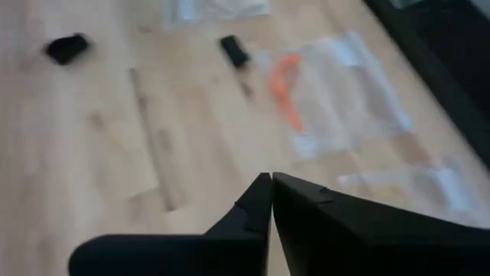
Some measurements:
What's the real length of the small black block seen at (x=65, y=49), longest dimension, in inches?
1.9 in

